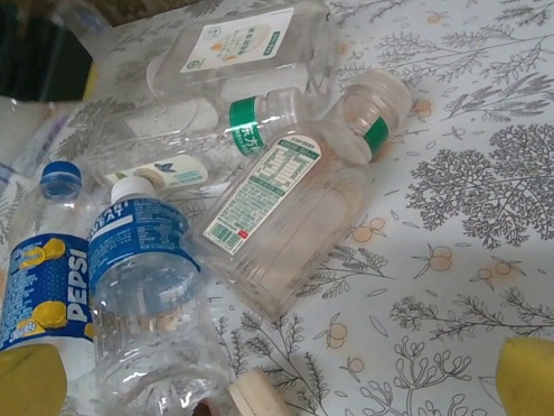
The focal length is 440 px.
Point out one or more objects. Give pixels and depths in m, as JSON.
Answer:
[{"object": "blue-labelled bottle", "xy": [143, 308], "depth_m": 0.218}, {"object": "cream cap", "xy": [255, 409], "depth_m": 0.198}, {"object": "Pepsi bottle", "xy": [43, 285], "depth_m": 0.259}]

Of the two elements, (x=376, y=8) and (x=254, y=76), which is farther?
(x=376, y=8)

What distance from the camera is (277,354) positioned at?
242mm

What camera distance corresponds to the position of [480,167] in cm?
25.8

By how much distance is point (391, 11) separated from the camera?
14.73 inches

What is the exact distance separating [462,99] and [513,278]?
0.431 feet

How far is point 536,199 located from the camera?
23.5cm

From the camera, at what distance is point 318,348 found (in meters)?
0.23

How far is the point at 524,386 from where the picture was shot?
0.282ft

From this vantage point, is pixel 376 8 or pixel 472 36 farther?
pixel 376 8

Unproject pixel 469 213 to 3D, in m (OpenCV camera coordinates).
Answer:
(0.108, 0.003, 0.245)

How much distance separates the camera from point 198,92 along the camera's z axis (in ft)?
1.09

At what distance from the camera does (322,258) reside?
9.97 inches

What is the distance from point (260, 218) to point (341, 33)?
23.5 centimetres

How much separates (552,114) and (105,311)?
0.915 ft

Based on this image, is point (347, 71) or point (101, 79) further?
point (101, 79)

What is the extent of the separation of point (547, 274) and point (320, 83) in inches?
7.66

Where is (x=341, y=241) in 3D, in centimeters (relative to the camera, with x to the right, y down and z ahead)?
(3.9, 2.0, 26.6)
